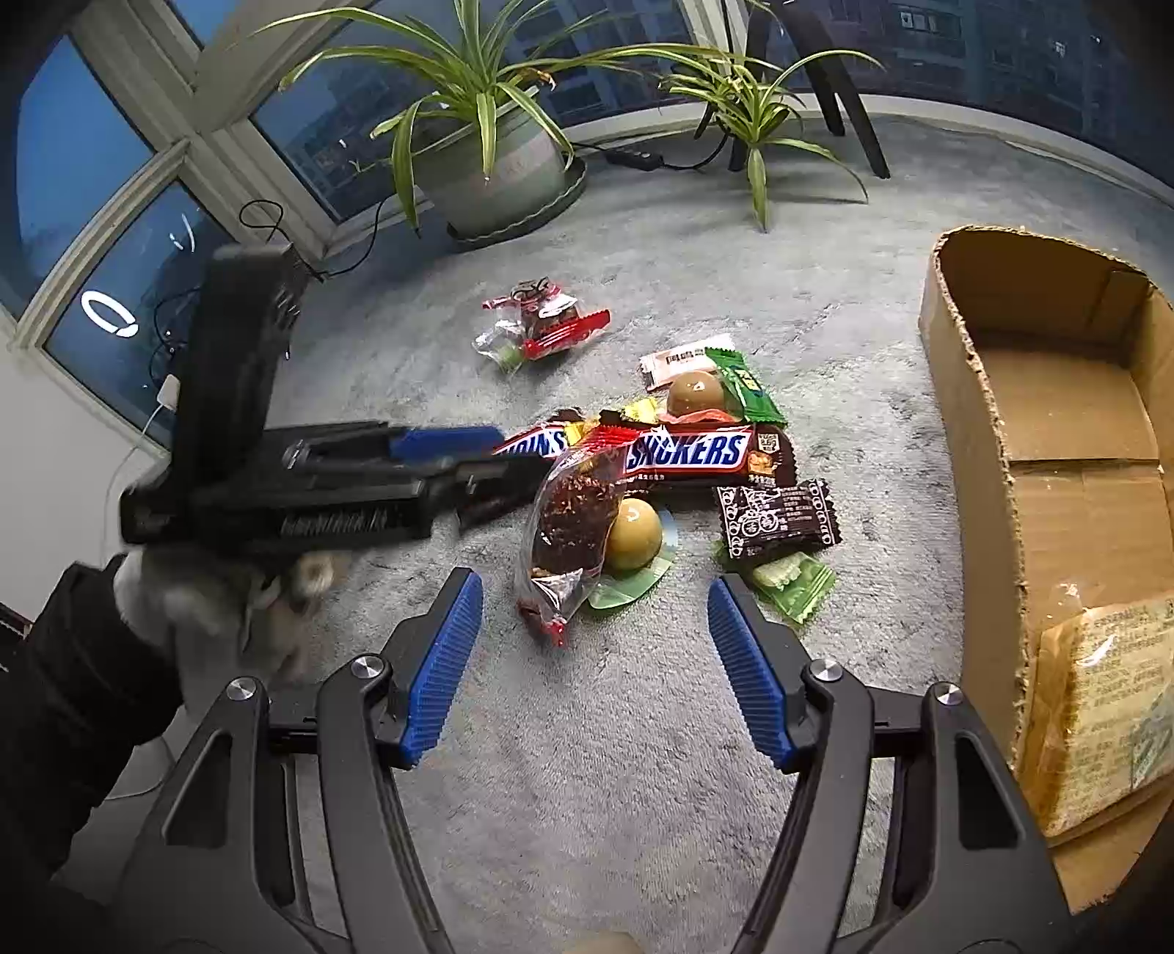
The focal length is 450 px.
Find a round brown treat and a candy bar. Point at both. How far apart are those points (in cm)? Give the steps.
Round brown treat: at (695, 392), depth ≈ 19.6 cm
Candy bar: at (784, 518), depth ≈ 16.0 cm
Difference across the image ≈ 5.9 cm
Depth difference = 19.6 - 16.0 = 3.6 cm
Distance = sqrt(difference across the image^2 + depth difference^2) = sqrt(5.9^2 + 3.6^2) = 6.9 cm
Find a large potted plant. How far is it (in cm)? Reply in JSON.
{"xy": [491, 157], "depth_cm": 24.7}
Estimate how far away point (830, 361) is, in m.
0.197
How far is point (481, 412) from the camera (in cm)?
26.9
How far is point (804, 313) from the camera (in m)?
0.216
